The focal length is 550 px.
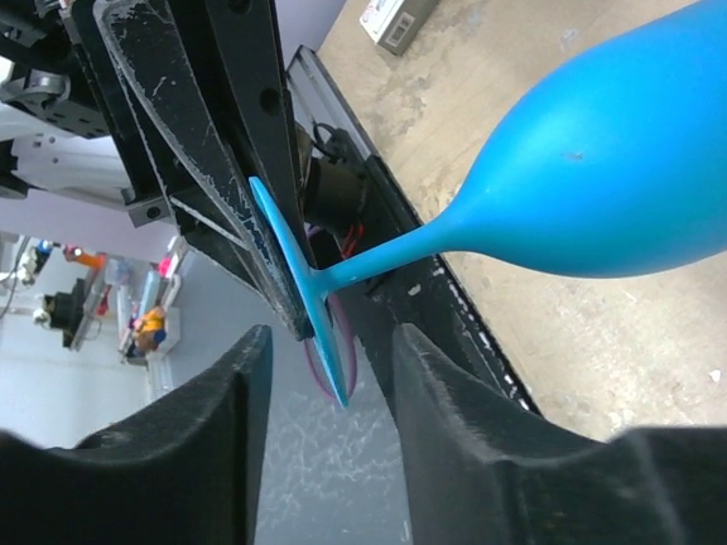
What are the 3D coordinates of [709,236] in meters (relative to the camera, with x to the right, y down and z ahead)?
(0.101, -0.011, 0.164)

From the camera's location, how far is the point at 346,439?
0.494m

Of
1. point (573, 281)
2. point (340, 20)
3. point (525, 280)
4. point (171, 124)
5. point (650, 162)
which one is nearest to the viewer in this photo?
point (650, 162)

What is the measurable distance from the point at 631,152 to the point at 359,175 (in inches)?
15.90

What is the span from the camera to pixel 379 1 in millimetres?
543

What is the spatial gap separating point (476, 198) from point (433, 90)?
37.1cm

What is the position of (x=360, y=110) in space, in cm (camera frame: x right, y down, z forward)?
(-0.4, -17.6, 59.6)

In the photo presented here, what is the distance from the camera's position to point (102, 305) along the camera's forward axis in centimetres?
150.9

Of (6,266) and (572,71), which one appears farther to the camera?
(6,266)

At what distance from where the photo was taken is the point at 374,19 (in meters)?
0.544

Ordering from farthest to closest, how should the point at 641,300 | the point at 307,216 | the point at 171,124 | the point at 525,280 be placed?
the point at 307,216 → the point at 525,280 → the point at 641,300 → the point at 171,124

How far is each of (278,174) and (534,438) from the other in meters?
0.137

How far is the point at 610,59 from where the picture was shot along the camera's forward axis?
0.541 feet

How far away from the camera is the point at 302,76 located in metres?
0.711

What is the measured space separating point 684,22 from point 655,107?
3.7cm

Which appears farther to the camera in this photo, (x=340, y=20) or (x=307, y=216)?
(x=340, y=20)

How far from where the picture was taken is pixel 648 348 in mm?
318

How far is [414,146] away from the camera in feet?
1.690

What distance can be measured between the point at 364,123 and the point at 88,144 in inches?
10.74

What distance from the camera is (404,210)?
50.3cm

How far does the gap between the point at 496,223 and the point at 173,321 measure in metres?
0.779

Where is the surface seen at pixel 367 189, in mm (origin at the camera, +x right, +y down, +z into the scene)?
(4, -81, 540)

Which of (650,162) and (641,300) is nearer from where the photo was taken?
(650,162)
